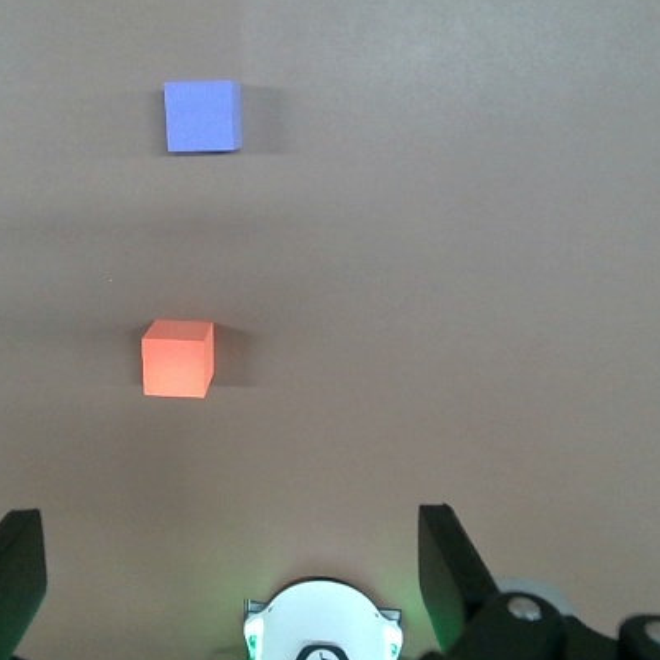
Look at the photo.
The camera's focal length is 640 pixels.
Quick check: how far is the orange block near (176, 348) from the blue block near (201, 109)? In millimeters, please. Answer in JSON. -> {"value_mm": 227}
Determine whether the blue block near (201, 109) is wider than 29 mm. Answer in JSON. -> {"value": true}
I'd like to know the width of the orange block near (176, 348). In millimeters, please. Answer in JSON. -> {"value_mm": 69}
